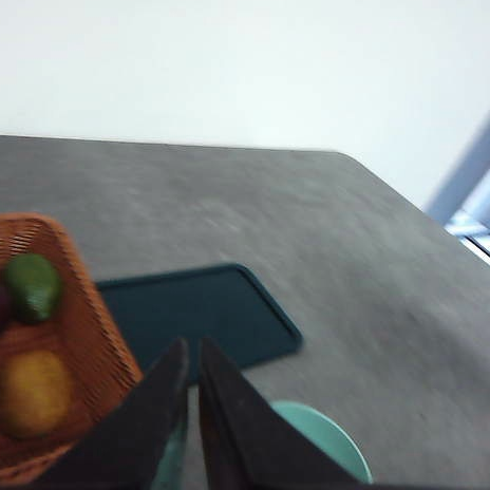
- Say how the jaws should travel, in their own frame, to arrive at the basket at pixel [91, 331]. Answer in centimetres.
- Move 9.9 cm left, 17.4 cm down and 29.3 cm forward.
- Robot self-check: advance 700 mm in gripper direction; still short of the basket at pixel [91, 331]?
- No
